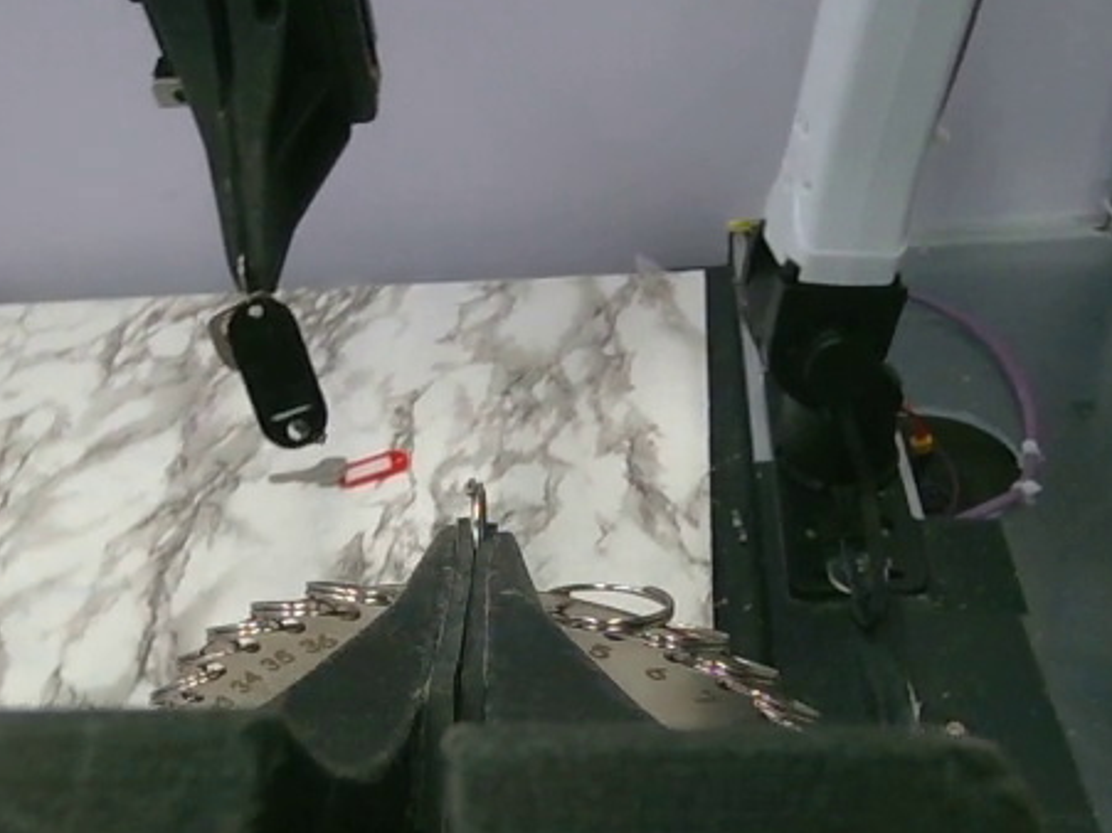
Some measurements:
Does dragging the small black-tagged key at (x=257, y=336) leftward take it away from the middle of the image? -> yes
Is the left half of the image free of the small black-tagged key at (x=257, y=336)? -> no
